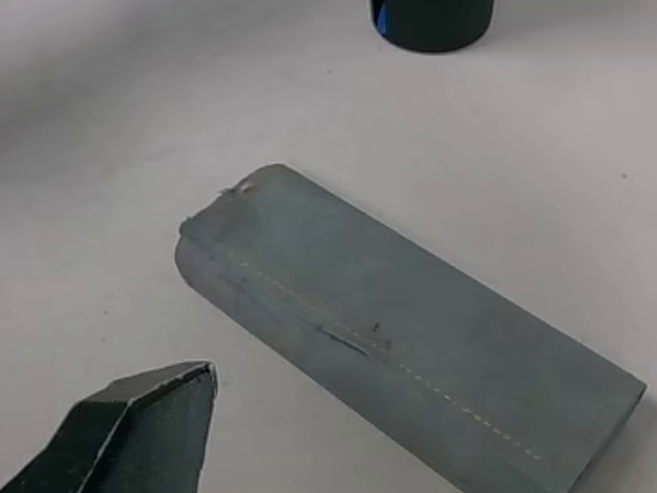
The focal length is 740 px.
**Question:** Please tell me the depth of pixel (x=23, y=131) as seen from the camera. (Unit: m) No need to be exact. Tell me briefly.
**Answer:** Close to 0.34 m.

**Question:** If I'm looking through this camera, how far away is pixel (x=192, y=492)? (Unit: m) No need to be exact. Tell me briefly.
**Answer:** That's 0.10 m.

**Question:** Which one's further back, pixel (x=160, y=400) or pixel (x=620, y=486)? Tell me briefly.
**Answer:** The more distant is pixel (x=620, y=486).

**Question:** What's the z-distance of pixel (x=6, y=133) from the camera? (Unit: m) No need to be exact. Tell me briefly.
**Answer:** 0.34 m or so.

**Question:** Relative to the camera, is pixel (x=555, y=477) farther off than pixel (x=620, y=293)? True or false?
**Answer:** false

